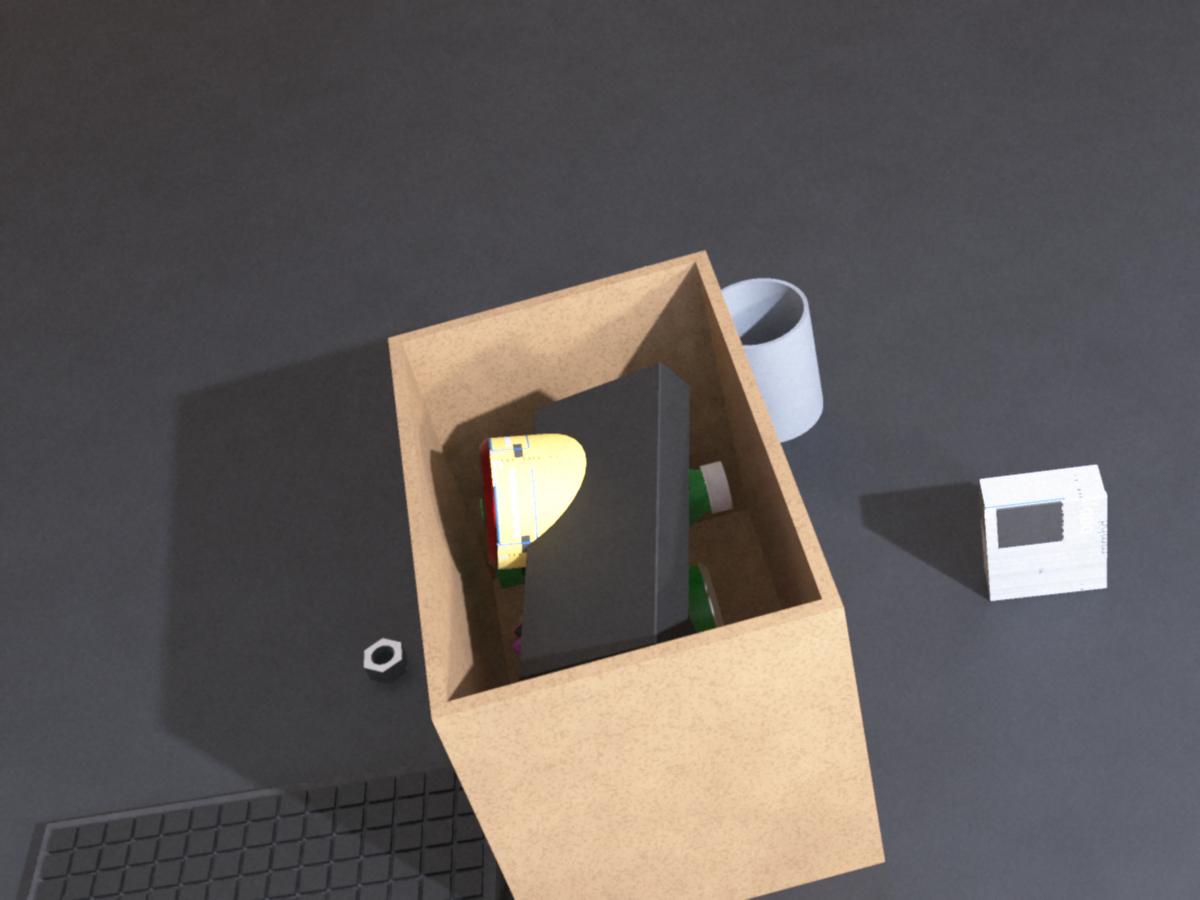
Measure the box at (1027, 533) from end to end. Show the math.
True span ≈ 7.3 cm
Endpoints: (983, 539), (1106, 525)
Span in pixels = sqrt((1106 - 983)^2 + (539 - 525)^2) = 124 px
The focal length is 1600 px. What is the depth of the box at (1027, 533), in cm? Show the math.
Depth = focal length * true span / span in pixels = 1600 * 7.3 / 124 = 94.2 cm
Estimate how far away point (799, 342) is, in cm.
110.8
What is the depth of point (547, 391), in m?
1.012
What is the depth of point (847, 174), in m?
1.377
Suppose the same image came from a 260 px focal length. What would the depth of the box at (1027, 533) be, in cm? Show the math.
Depth = focal length * true span / span in pixels = 260 * 7.3 / 124 = 15.3 cm
